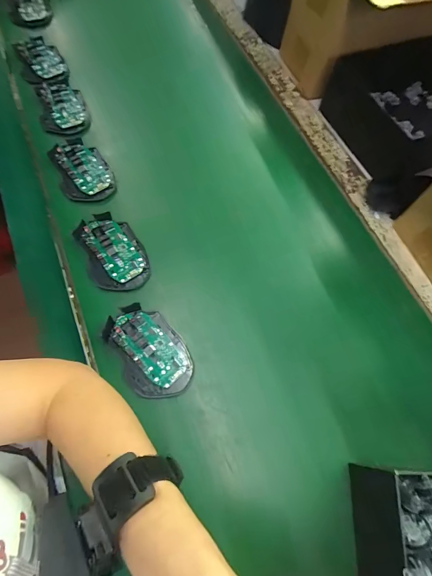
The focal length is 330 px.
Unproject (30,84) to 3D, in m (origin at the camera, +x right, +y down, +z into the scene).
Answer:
(-0.359, -0.395, 0.634)

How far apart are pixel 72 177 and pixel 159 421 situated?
0.38 m

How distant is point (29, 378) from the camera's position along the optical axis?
26.9 centimetres

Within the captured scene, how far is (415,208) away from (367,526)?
14.93 inches

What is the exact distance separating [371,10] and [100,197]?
456 millimetres

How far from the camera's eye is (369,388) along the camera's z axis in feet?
1.67

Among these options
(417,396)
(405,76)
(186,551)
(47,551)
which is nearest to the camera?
(186,551)

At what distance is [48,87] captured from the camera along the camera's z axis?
2.017 ft

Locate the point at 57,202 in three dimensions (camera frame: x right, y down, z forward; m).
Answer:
(-0.237, -0.128, 0.489)

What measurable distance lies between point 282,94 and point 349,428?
57.5 cm

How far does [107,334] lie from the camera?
1.270 ft

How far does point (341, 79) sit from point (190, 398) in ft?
1.90

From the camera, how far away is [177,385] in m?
0.37

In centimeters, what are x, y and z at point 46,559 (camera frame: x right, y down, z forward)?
(-10.9, 17.4, 21.0)

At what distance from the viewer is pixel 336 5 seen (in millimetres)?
480

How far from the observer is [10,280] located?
1.43 metres

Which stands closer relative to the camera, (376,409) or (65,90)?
(376,409)

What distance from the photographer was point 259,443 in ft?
1.94

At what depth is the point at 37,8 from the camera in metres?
0.76

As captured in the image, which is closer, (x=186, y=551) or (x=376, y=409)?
(x=186, y=551)

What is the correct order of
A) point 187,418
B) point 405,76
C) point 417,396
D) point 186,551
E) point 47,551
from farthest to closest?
point 405,76 → point 417,396 → point 187,418 → point 47,551 → point 186,551

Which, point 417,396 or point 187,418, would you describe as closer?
point 187,418

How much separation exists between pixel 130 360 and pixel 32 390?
0.13 meters
